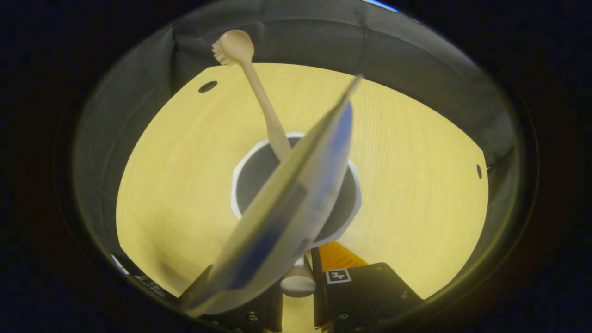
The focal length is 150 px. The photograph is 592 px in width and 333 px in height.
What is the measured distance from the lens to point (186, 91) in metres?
0.262

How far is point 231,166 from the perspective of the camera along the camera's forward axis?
0.192 metres

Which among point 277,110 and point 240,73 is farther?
point 240,73

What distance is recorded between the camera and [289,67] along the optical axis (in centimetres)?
27.1

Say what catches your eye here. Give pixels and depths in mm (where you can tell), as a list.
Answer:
- cup (252, 177)
- toothpaste (296, 203)
- toothbrush (264, 102)
- desktop (406, 185): 179 mm

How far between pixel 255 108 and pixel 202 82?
0.249 metres

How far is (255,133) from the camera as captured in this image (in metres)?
0.208

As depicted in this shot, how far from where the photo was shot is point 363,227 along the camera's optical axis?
16.5cm

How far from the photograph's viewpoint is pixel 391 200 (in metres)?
0.174

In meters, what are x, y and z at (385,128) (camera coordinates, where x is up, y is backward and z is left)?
(0.099, -0.209, -0.153)

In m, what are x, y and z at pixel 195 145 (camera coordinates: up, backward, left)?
(0.066, -0.205, 0.159)

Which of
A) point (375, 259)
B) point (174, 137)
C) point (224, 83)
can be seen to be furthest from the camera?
point (224, 83)

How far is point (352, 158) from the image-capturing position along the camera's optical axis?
193mm

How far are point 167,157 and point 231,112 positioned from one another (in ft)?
0.487

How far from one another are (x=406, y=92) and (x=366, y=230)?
0.452m

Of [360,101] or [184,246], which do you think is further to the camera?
[360,101]

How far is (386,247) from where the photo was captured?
0.155 metres

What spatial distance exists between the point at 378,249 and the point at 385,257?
0.021 metres
